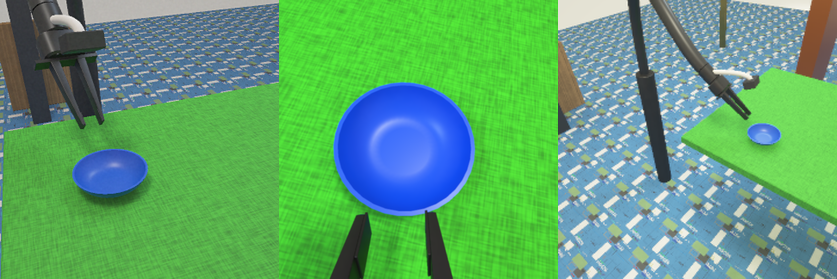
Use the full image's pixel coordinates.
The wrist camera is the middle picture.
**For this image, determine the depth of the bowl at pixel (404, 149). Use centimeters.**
18.5 centimeters

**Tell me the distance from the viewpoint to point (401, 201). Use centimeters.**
16.0 centimeters

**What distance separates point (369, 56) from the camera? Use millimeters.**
221 millimeters

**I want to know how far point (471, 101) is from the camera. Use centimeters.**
21.3 centimeters

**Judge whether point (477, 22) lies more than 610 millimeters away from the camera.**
no

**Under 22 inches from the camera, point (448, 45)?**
yes

